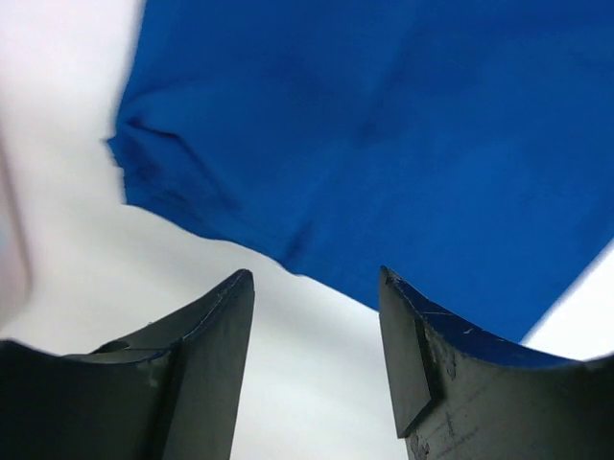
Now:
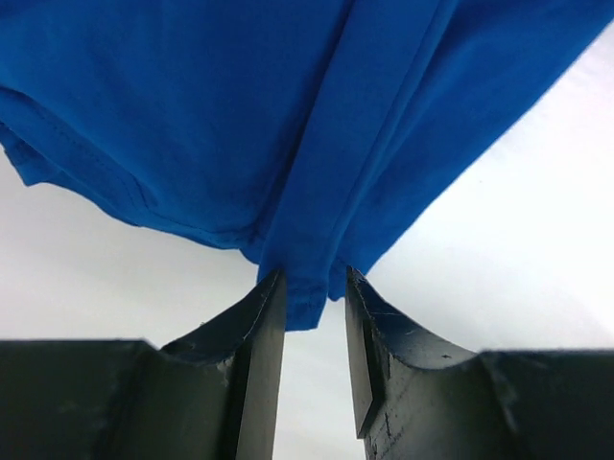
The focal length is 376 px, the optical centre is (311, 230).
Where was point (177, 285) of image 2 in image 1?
hidden
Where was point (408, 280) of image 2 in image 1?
hidden
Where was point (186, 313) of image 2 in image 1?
hidden
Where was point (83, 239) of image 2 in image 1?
[167, 307]
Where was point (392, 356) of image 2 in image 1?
on the gripper
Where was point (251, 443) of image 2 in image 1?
on the gripper
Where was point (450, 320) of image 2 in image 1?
hidden
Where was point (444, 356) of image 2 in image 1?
on the gripper
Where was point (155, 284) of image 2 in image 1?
hidden
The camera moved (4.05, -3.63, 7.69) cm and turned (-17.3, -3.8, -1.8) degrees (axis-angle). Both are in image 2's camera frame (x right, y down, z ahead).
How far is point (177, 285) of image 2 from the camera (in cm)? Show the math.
Match in image 1: hidden, so can't triangulate
Depth by eye: about 22.3 cm
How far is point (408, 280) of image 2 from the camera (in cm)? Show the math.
Match in image 1: hidden, so can't triangulate
Depth by eye: about 19.3 cm
